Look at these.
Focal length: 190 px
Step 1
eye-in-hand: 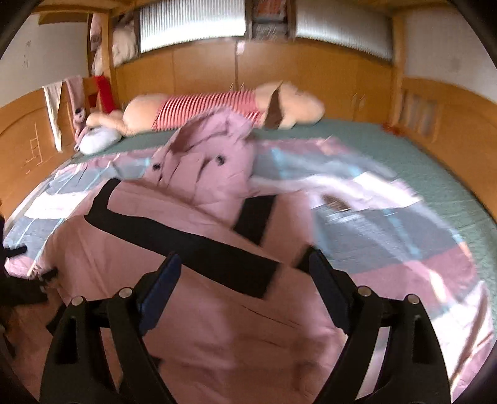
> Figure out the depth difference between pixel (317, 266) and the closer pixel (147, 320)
about 0.035 m
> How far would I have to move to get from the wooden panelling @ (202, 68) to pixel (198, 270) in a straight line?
about 1.133 m
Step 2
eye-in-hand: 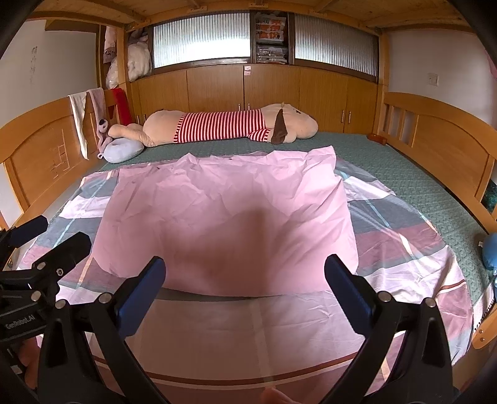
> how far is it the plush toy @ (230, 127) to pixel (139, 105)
about 0.756 m
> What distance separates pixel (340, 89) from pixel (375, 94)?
about 0.335 m
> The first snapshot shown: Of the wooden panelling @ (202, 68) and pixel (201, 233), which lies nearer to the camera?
pixel (201, 233)
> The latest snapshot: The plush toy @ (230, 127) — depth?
about 1.017 m
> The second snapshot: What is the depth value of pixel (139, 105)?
about 1.106 m
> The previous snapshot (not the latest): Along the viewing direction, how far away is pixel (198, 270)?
about 0.173 m
